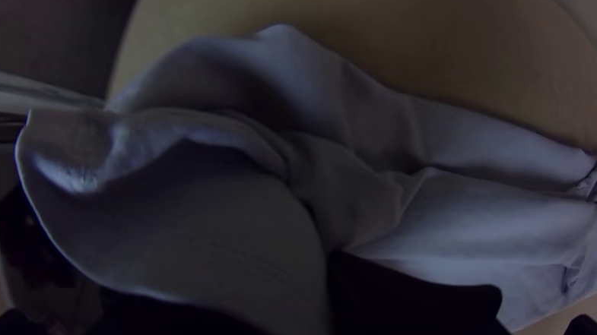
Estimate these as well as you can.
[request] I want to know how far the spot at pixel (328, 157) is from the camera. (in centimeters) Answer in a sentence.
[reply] Looking through the camera, the spot at pixel (328, 157) is about 11.0 cm away.
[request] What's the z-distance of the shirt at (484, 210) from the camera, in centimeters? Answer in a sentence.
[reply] The range from the camera to the shirt at (484, 210) is 12.7 cm.
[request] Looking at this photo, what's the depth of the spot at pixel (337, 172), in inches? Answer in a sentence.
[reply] Looking through the camera, the spot at pixel (337, 172) is about 4.3 in away.
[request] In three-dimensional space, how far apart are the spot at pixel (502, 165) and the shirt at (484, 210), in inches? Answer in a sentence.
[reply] The shirt at (484, 210) lies at a distance from the spot at pixel (502, 165) of about 1.3 in.
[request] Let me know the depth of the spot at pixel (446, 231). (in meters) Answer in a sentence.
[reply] In camera coordinates, the spot at pixel (446, 231) has a depth of 0.132 m.
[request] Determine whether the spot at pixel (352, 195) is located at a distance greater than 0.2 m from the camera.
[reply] No.
